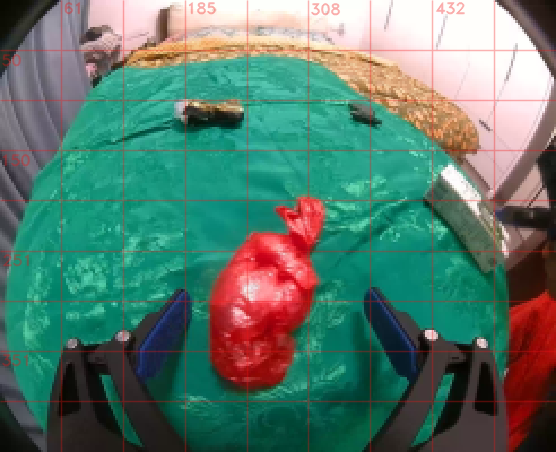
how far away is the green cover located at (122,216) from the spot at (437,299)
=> Straight line: 10.3 in.
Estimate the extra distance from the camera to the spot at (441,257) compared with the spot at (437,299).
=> Just about 0.9 in.
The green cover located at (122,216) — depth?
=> 5.6 in or so.
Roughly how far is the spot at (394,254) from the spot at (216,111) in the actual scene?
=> roughly 9.3 in
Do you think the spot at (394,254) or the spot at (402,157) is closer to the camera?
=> That's the spot at (394,254).
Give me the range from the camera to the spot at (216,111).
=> Somewhere near 8.4 in.
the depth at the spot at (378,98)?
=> Close to 19.5 in.
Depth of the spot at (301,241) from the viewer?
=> 5.1 in or so.
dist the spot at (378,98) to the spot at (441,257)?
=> Approximately 22.6 in.
